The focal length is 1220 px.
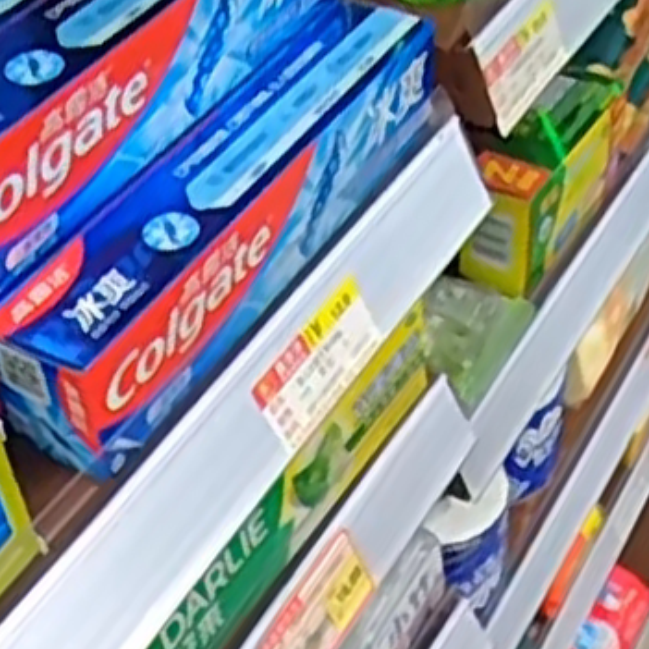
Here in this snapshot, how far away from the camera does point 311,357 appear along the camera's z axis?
0.419 metres

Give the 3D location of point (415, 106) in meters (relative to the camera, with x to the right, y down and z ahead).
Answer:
(0.034, -0.082, 0.455)

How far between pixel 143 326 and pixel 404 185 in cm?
17.1

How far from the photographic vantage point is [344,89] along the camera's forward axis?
421 millimetres

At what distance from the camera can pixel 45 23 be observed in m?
0.369

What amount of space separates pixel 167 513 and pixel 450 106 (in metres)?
0.204

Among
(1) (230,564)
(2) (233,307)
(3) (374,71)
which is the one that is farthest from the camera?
(1) (230,564)

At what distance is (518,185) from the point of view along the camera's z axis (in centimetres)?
69.3

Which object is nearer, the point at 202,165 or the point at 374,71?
the point at 202,165

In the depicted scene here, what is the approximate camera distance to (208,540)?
397 millimetres

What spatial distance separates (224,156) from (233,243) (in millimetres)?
33

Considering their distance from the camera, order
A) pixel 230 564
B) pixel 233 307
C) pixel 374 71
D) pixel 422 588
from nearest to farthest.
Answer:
pixel 233 307
pixel 374 71
pixel 230 564
pixel 422 588

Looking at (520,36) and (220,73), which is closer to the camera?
(220,73)

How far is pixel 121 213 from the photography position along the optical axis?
38.2 cm

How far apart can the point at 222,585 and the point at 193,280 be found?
0.515 feet

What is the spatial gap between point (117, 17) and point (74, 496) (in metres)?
0.144

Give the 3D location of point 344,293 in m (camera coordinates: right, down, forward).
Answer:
(0.007, -0.011, 0.430)

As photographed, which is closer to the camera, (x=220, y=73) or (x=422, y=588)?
(x=220, y=73)

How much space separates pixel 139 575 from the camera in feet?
1.214

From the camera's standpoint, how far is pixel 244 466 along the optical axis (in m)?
0.403

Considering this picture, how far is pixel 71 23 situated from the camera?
0.367 m

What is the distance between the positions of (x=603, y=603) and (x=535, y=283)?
0.974 m

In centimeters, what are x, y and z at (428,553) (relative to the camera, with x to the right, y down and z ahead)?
(5.8, 12.8, 67.8)
